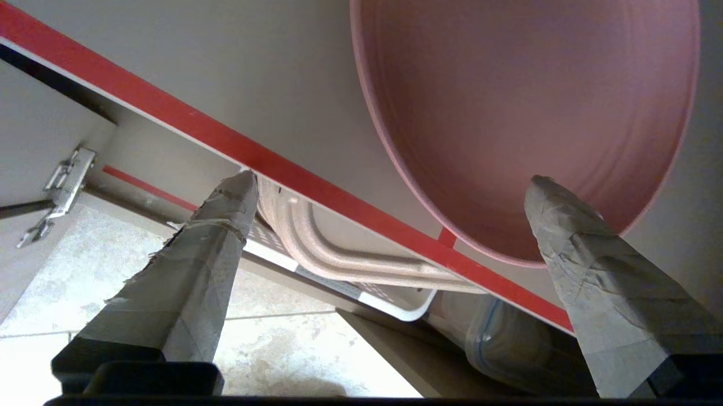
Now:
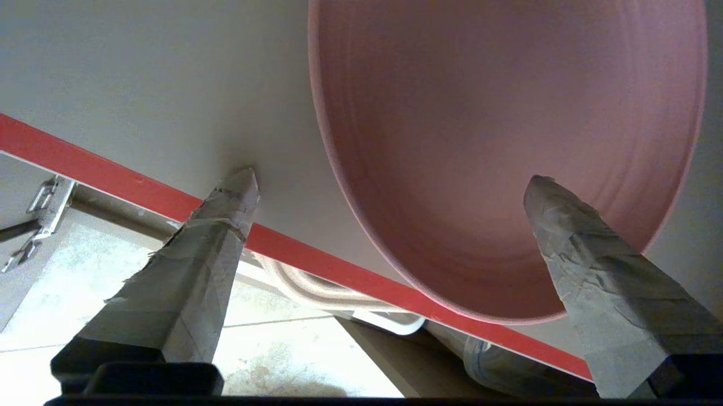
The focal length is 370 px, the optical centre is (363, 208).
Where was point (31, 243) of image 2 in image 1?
[45, 223]
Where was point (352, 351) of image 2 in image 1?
[352, 347]
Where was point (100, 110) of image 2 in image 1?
[158, 46]
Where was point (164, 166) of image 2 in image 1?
[211, 102]
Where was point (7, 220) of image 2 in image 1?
[26, 194]
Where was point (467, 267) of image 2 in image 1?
[482, 217]
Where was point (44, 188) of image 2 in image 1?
[60, 167]
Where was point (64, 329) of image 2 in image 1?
[67, 317]
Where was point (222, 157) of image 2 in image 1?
[264, 98]
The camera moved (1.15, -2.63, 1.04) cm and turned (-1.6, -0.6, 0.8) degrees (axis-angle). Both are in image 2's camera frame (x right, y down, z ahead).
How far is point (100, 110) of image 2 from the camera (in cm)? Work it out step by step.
Match in image 1: (158, 46)
Lens distortion: small
Without the rotation = (158, 46) rotated by (1.6, 0.6, -0.8) degrees = (158, 37)
Parallax in y = 37 − 110 = -73 px
Pixels from centre = 37 − 208 = -171 px
Depth = (focal length × move down − pixels from centre × move ahead) ÷ parallax = (370 × (-2.63) − (-171) × 1.04) ÷ (-73) = (-973.1 − (-177.84)) ÷ (-73) = -795.26 ÷ (-73) = 10.9 cm
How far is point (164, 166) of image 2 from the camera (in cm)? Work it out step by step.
Match in image 1: (211, 102)
Lens distortion: small
Without the rotation = (211, 102) rotated by (1.6, 0.6, -0.8) degrees = (213, 93)
Parallax in y = 93 − 166 = -73 px
Pixels from centre = 93 − 208 = -115 px
Depth = (focal length × move down − pixels from centre × move ahead) ÷ parallax = (370 × (-2.63) − (-115) × 1.04) ÷ (-73) = (-973.1 − (-119.6)) ÷ (-73) = -853.5 ÷ (-73) = 11.7 cm
